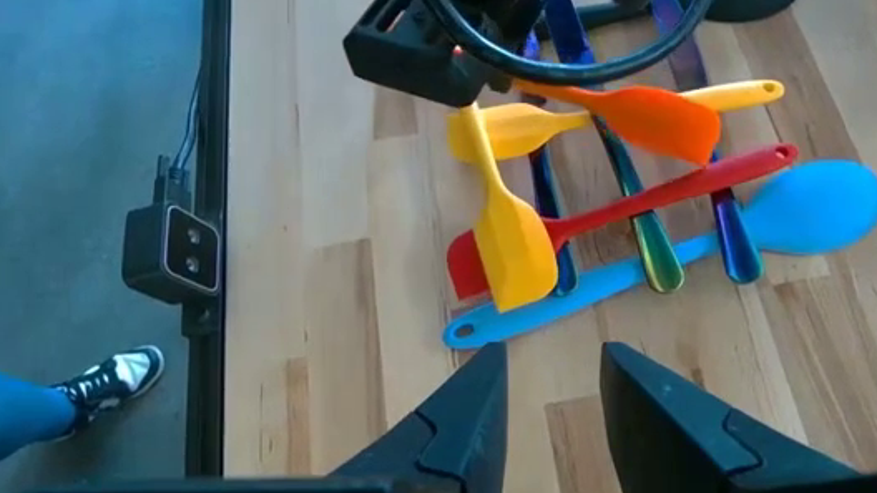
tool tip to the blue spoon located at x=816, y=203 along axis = 21.3 centimetres
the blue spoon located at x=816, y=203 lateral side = right
